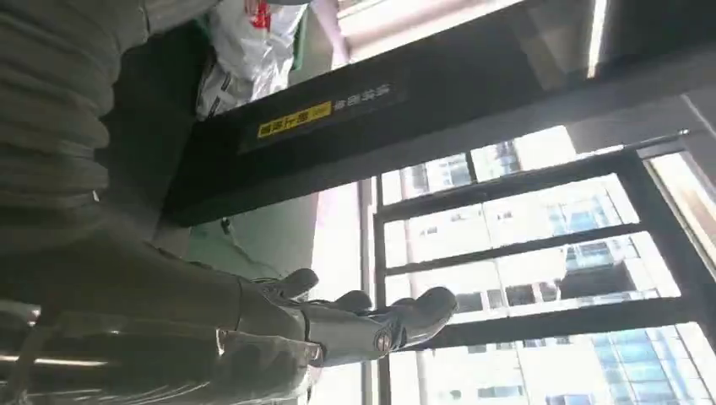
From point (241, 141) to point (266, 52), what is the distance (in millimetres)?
151

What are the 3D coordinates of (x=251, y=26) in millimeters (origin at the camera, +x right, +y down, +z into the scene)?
(-132, -221, 448)

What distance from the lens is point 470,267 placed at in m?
2.70

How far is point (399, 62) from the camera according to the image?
14.18 inches

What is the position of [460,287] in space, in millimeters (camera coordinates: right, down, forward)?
(742, 599, 2653)

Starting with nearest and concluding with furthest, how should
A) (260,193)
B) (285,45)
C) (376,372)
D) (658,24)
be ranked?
(658,24) → (260,193) → (285,45) → (376,372)

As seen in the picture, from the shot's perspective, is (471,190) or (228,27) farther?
(471,190)

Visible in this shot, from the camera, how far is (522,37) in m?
0.32

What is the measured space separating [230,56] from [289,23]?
13.8cm

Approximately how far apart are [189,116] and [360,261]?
91.36 inches

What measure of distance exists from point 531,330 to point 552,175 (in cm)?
109.7

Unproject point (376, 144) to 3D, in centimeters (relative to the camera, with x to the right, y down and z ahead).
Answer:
(1.6, -5.2, 31.3)

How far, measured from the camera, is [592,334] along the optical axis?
2.21m

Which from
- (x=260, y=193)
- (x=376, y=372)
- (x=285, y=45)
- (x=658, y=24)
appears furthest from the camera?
(x=376, y=372)

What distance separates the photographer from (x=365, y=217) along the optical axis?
112.37 inches

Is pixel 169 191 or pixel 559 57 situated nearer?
pixel 559 57

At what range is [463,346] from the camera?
2.40 metres

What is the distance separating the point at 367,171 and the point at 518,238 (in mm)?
2623

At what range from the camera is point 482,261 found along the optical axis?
2.68 meters

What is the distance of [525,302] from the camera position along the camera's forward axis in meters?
2.45

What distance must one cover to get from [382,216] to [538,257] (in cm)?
118.8

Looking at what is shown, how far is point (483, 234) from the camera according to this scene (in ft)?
9.10

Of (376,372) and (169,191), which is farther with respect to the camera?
(376,372)
